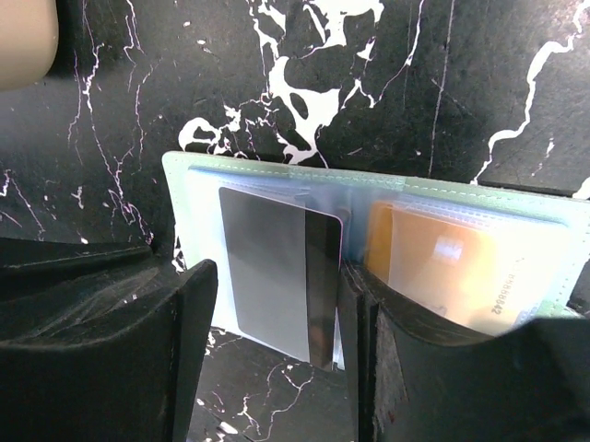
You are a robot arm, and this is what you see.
Not the pixel distance, the real one: how far is the dark card at (267,267) from the spot at pixel (17,70), in cm?
12.6
From the camera, how far is the spot at pixel (497,161), in cm?
11.2
What's the z-distance of the orange card from the camera, in cm?
12.4
In this picture, how far from the camera is the spot at pixel (405,275), in cm?
13.2
